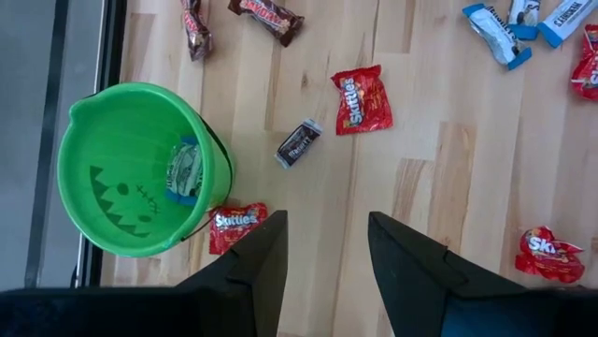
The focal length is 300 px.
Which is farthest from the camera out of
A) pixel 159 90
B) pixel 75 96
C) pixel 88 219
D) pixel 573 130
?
pixel 75 96

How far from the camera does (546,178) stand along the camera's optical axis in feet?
1.13

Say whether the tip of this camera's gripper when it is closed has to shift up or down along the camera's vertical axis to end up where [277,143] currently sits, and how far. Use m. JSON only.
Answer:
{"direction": "up", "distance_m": 0.055}

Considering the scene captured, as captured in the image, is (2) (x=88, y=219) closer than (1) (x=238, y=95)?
Yes

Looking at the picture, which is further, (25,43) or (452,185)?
(25,43)

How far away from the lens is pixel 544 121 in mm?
345

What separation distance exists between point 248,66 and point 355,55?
0.467ft

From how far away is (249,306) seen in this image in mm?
56

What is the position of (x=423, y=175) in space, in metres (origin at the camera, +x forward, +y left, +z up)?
(0.368, -0.149, -0.005)

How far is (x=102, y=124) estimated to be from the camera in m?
0.32

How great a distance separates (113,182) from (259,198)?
173 millimetres

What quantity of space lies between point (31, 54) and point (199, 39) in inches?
65.47

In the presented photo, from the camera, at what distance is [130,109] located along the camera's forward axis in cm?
32.1

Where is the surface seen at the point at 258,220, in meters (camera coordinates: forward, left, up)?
(0.398, 0.057, -0.064)

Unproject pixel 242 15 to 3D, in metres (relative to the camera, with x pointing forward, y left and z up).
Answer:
(0.407, 0.080, 0.210)

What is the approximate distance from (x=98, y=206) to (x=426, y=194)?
1.226 ft

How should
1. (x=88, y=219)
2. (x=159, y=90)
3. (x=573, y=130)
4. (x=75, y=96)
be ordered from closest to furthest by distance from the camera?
(x=159, y=90) → (x=88, y=219) → (x=573, y=130) → (x=75, y=96)

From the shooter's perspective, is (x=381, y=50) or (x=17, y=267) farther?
(x=17, y=267)

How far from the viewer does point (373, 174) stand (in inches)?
14.92

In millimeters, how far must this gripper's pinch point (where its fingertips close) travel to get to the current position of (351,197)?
279

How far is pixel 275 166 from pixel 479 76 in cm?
27.2

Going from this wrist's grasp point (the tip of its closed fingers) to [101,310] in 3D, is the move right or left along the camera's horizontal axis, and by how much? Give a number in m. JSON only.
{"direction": "left", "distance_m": 0.033}

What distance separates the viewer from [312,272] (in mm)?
393

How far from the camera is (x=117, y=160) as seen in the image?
1.165ft

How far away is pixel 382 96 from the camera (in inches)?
14.60

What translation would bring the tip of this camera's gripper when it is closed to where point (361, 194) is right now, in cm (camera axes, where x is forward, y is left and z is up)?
(27.2, -6.5, -1.0)

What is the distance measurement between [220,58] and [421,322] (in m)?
0.41
